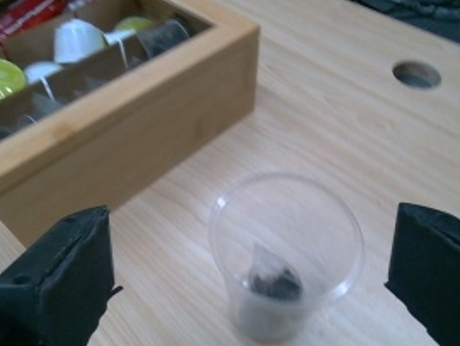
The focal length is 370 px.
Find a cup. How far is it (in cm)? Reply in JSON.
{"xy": [79, 41], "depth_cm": 30.9}
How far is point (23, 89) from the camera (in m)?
0.263
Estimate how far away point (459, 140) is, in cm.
33.3
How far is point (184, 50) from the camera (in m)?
0.269
